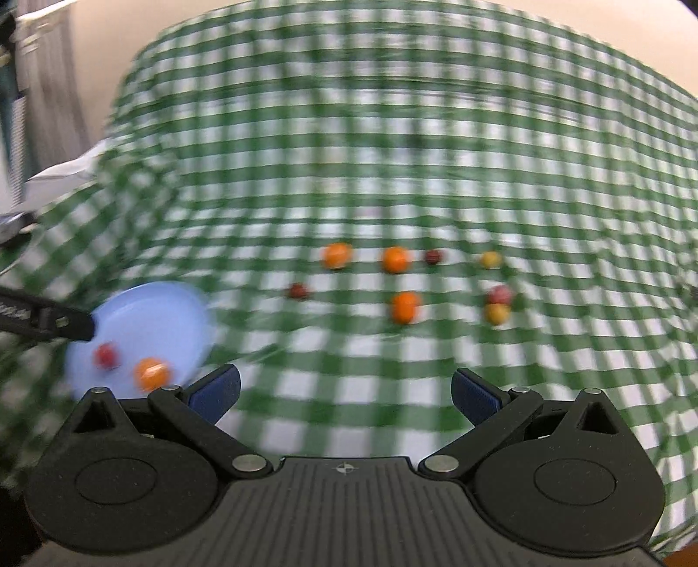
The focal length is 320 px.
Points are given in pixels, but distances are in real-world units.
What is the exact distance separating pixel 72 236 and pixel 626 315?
825 mm

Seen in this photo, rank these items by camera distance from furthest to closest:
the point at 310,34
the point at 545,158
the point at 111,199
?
the point at 545,158
the point at 310,34
the point at 111,199

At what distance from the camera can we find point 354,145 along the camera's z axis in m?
0.551

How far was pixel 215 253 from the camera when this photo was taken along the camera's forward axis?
0.477 meters

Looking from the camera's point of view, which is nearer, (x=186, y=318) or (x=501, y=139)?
(x=186, y=318)

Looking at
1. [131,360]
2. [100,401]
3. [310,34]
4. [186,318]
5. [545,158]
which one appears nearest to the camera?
[100,401]

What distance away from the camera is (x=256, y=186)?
577 mm

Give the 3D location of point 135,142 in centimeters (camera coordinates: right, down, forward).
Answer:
(-42.1, -29.6, 50.0)

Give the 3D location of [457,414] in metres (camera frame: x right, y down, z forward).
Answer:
(0.102, 0.114, 0.275)

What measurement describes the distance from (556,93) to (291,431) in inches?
28.69

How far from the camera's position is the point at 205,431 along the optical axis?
0.066m

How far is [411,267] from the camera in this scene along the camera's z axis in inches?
17.43

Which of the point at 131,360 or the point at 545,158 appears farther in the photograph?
the point at 545,158

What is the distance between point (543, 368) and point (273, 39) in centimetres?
68.5

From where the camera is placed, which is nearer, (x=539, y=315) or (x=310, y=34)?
(x=539, y=315)

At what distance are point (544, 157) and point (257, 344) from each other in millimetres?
598

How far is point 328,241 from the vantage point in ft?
1.621

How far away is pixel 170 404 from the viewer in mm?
76

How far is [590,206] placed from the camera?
48.5 centimetres

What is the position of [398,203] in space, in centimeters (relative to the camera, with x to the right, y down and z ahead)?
(9.0, -15.3, 55.5)

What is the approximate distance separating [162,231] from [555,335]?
65.0 centimetres

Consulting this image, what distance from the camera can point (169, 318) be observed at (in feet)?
1.187

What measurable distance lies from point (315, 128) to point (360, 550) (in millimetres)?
611
